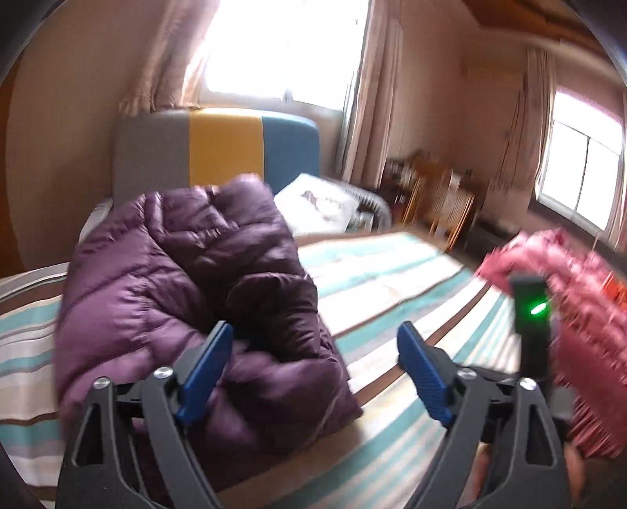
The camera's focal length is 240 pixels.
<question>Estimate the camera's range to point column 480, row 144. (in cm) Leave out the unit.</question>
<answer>217</answer>
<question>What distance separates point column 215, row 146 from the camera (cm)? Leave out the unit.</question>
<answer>95</answer>
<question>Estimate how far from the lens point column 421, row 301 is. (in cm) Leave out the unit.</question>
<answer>40</answer>
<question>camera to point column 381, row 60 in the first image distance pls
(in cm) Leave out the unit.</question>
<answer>121</answer>
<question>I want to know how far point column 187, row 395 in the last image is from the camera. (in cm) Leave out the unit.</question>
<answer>6</answer>
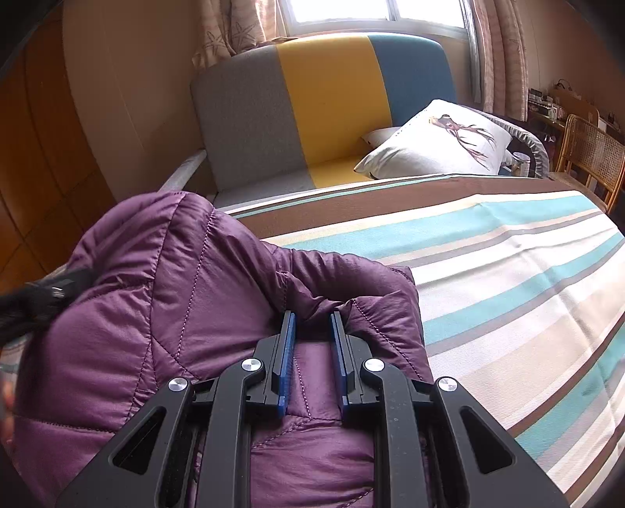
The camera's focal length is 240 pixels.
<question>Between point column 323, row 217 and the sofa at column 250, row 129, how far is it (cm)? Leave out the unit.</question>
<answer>75</answer>
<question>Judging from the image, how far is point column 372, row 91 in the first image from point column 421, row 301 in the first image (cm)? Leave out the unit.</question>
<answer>158</answer>
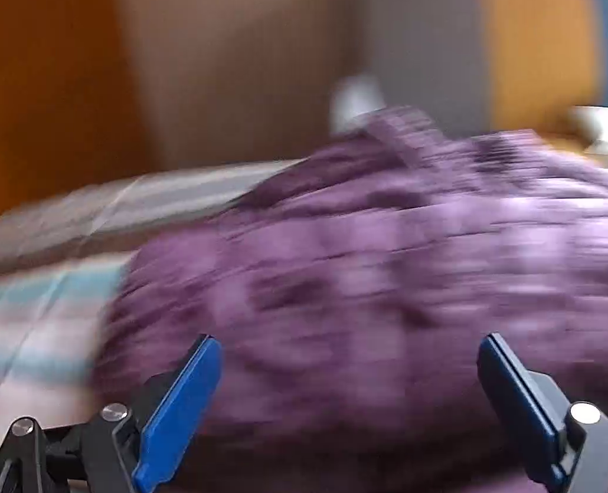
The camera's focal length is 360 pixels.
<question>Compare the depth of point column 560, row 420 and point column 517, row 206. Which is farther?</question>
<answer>point column 517, row 206</answer>
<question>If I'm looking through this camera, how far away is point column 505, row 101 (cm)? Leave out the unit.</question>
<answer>85</answer>
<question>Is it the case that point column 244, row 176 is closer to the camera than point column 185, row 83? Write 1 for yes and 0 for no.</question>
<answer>1</answer>
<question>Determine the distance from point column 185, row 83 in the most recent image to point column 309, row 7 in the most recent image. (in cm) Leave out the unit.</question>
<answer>58</answer>
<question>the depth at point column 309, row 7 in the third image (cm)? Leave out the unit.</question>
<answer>108</answer>
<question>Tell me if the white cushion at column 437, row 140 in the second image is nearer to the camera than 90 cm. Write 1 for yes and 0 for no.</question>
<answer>1</answer>
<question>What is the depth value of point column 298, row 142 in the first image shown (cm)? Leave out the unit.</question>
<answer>121</answer>
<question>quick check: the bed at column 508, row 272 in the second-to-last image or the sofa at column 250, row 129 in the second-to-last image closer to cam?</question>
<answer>bed</answer>
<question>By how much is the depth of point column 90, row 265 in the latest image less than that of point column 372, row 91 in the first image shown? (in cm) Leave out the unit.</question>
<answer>101</answer>
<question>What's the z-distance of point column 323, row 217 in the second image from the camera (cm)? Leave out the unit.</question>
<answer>27</answer>
